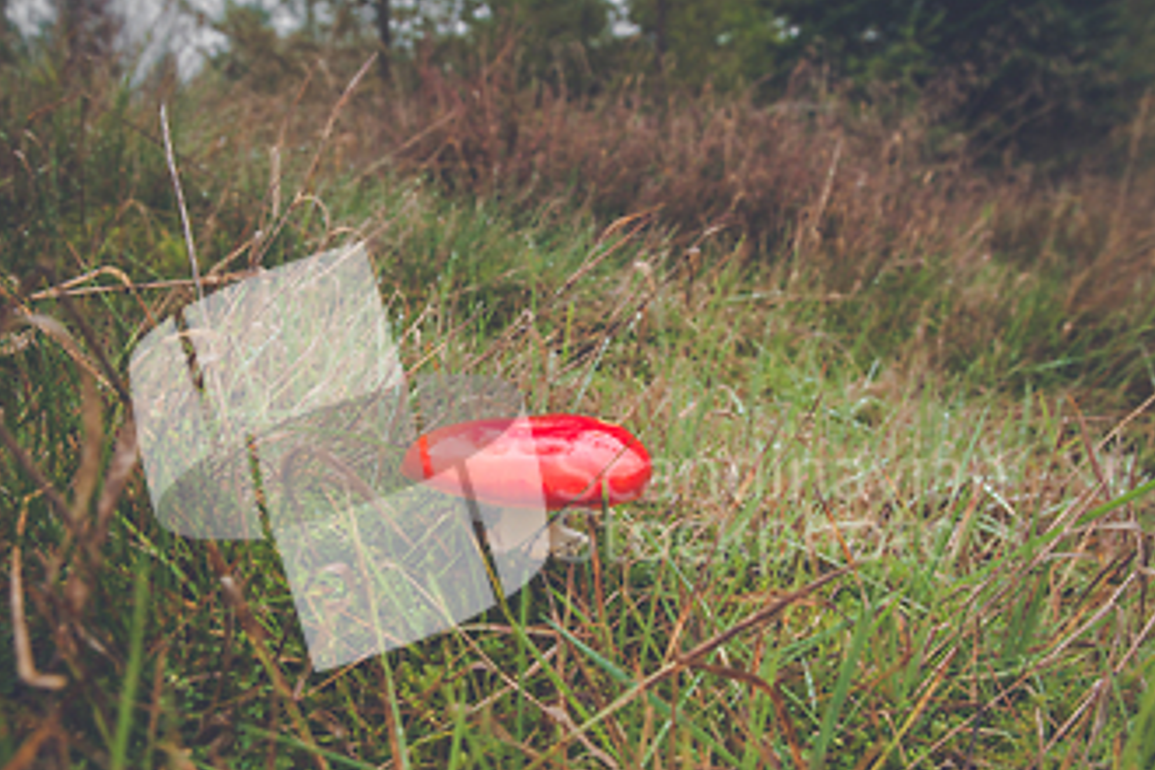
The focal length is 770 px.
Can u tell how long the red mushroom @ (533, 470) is 120 mm
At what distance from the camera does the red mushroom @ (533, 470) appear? 363 mm
